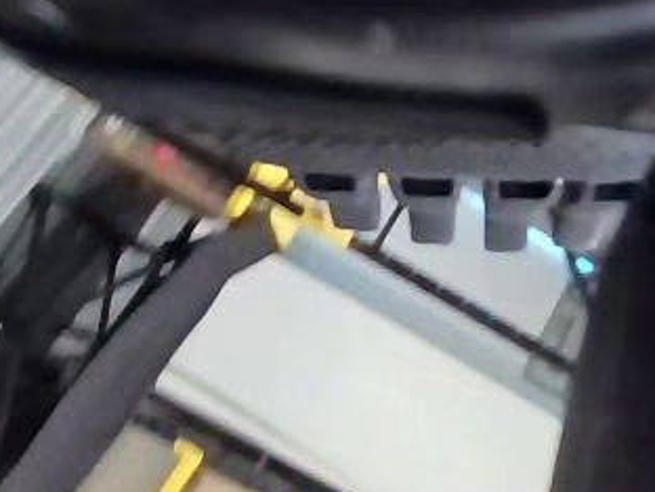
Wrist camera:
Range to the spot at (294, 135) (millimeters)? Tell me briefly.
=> The distance from the camera to the spot at (294, 135) is 71 mm.
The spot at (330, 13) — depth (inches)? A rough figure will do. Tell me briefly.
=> The range from the camera to the spot at (330, 13) is 2 in.
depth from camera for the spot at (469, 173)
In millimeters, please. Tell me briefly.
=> The estimated depth of the spot at (469, 173) from the camera is 86 mm.
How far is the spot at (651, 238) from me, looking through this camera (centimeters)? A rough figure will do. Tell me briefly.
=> From where the picture was taken, the spot at (651, 238) is about 5 cm away.
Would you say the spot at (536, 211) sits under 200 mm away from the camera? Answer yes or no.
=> Yes
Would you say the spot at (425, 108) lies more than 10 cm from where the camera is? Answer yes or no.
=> No
